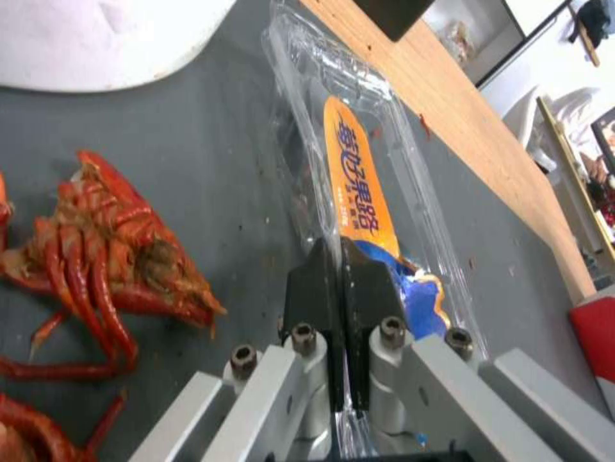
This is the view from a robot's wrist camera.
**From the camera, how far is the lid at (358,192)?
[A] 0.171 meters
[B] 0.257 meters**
A

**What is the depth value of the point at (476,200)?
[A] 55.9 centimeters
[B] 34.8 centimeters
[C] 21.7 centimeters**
B

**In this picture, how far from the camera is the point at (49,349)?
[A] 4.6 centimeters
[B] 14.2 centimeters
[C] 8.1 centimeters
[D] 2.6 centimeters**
C

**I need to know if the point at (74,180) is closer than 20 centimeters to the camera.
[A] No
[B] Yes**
B

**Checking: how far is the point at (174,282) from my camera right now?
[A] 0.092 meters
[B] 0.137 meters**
A

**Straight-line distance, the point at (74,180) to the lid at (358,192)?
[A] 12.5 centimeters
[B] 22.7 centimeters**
A

